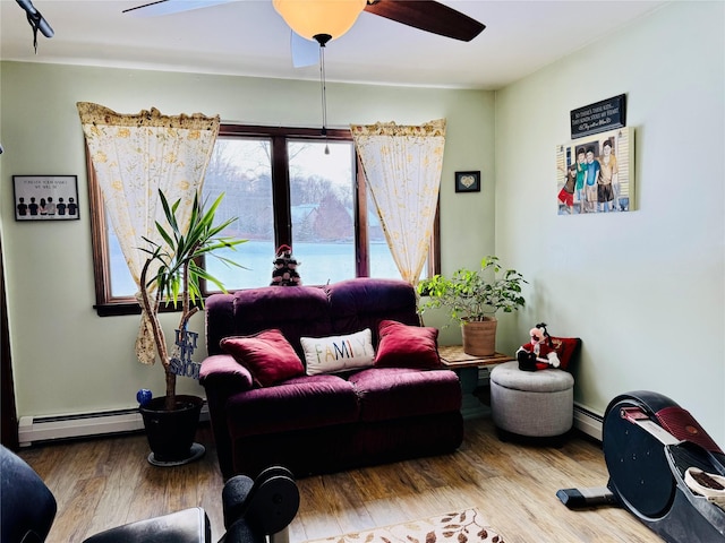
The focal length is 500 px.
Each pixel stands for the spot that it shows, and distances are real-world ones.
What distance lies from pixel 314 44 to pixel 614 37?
1.88m

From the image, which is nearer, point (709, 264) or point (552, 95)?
point (709, 264)

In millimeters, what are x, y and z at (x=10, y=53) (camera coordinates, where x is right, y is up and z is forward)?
(-2174, 1348, 3061)

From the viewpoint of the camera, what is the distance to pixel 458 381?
3.07 metres

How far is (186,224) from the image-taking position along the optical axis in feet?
11.5

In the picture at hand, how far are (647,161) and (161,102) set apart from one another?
314 cm

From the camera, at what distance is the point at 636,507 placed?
2271 millimetres

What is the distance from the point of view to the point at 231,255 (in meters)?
3.71

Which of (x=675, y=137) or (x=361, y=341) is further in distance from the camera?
(x=361, y=341)

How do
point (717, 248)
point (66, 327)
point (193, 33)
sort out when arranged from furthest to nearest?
point (66, 327) → point (193, 33) → point (717, 248)

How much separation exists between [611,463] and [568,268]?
1.40m

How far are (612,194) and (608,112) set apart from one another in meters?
0.49

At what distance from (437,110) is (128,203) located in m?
2.48

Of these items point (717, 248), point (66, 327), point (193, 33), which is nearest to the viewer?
point (717, 248)

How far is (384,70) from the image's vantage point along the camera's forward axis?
11.8ft

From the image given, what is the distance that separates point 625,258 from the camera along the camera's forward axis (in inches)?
116

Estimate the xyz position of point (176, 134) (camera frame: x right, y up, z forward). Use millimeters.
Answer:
(-1300, 960, 3453)

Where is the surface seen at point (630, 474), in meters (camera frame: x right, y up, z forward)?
(1.24, -0.94, 2.30)

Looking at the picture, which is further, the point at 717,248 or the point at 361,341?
the point at 361,341

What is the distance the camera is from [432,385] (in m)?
2.99

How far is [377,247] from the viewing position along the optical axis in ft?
13.4

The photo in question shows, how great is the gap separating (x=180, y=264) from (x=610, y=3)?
279cm

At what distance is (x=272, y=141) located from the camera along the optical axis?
375cm
